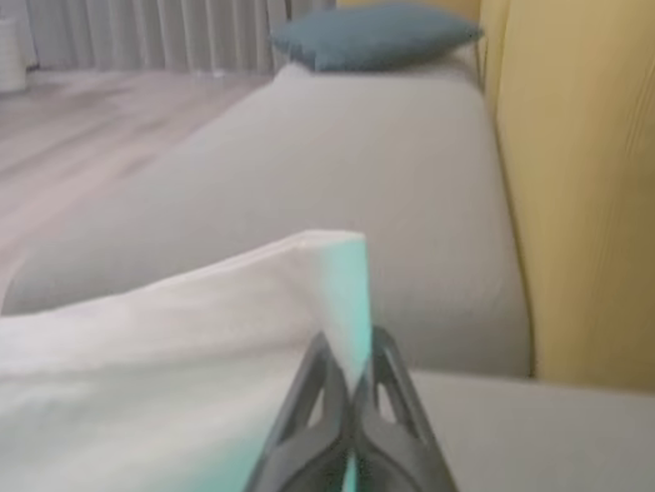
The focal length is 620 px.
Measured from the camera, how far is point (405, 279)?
60.4 centimetres

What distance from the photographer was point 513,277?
642 mm

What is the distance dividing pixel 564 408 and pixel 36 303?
52.2 cm

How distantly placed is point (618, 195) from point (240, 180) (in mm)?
481

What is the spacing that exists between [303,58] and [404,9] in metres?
0.33

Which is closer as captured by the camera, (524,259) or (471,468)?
(471,468)

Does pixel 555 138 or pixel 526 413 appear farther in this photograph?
pixel 555 138

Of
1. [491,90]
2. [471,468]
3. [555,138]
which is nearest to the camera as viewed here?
[471,468]

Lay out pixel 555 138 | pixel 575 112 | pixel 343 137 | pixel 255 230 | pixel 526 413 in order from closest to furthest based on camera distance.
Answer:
pixel 526 413 → pixel 575 112 → pixel 555 138 → pixel 255 230 → pixel 343 137

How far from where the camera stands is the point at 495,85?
1510 millimetres

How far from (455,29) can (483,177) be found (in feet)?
3.04

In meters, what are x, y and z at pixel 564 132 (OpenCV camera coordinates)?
(0.221, -0.106, 0.578)

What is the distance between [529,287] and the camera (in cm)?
65.3

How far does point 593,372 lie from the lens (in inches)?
20.25

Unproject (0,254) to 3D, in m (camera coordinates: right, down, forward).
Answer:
(-0.794, 0.023, 1.517)

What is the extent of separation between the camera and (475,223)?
0.72 meters

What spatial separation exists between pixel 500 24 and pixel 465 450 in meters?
1.37

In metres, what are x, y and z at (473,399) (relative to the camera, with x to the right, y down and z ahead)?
(0.094, 0.100, 0.390)

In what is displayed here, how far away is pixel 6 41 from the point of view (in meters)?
3.28

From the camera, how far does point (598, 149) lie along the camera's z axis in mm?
472

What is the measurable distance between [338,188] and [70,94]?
3012 mm

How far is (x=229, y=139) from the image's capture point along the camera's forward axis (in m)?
1.00

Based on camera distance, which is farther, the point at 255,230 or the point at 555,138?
the point at 255,230
